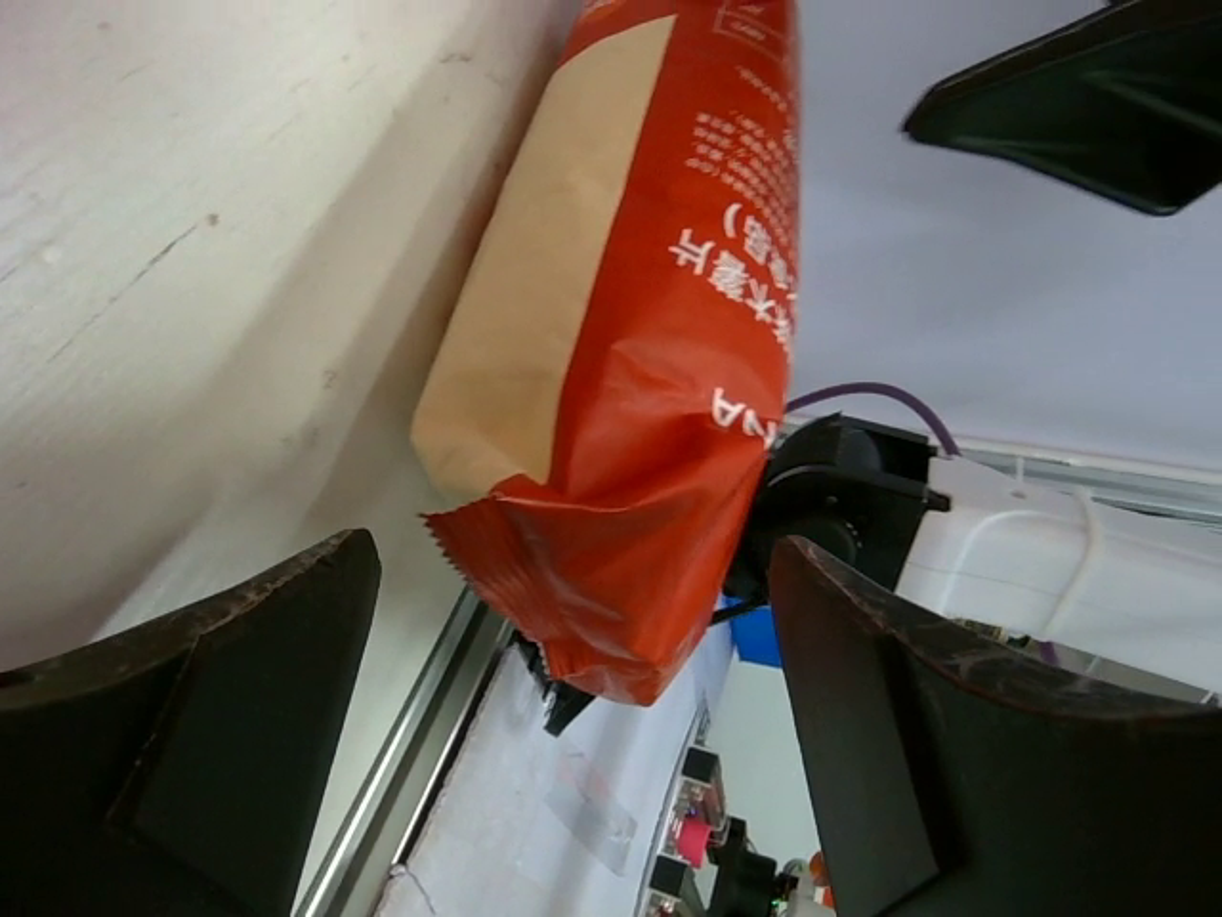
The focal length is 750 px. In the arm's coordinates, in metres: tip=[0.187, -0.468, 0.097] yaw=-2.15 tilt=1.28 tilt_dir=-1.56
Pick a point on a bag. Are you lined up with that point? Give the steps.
Bag: pixel (600, 411)
Going straight down, the gripper lands at: (470, 534)
Gap right in the image ~ 0.023 m
Gap up in the image ~ 0.023 m
Image right, in the arm's axes = (cos(yaw), sin(yaw)) = (cos(-2.15), sin(-2.15)) = (-0.547, -0.837)
Image up, in the arm's axes = (-sin(yaw), cos(yaw)) = (0.837, -0.547)
Move = gap right * image right + gap up * image up = 0.023 * (-0.547, -0.837) + 0.023 * (0.837, -0.547) = (0.007, -0.032) m
New position = tip + move = (0.187, -0.468) + (0.007, -0.032) = (0.194, -0.500) m
Length of the move = sqrt(0.007**2 + (-0.032)**2) = 0.033 m
Lined up (within 0.02 m)? 0.033 >= 0.02, so no
